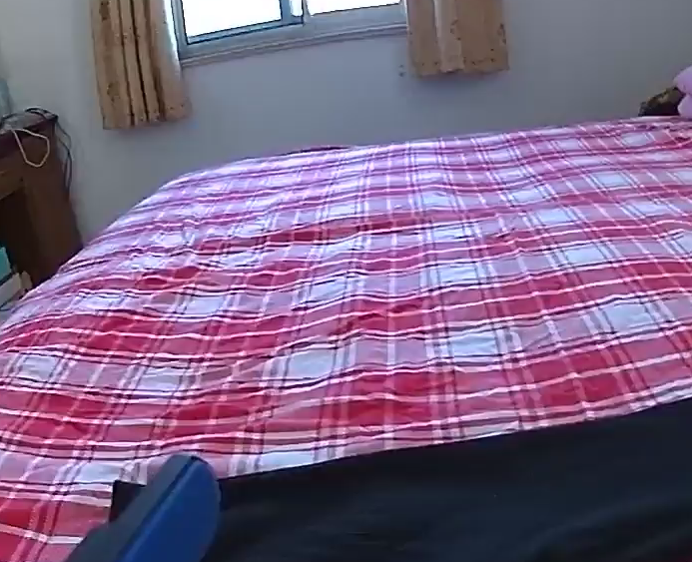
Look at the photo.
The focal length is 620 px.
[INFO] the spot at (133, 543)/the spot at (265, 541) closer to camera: spot at (133, 543)
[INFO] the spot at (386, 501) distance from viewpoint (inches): 16
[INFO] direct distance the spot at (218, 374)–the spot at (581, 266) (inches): 17
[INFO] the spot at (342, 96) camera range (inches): 92
